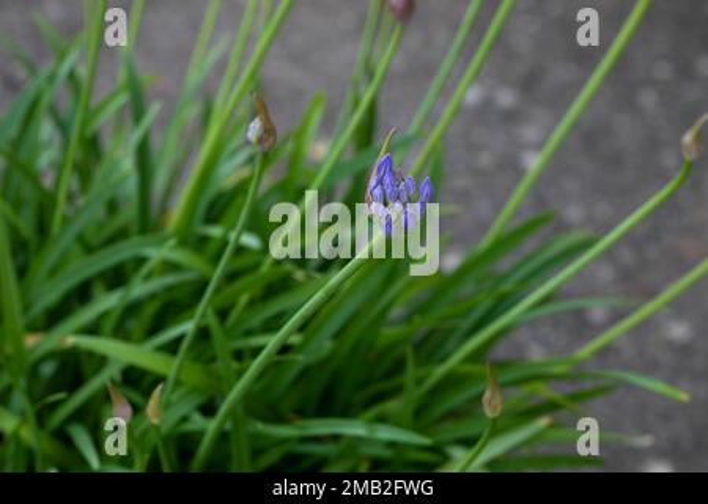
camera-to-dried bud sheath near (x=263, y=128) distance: 3.8 ft.
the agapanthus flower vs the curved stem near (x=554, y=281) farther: The curved stem.
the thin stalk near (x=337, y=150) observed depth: 4.8 ft.
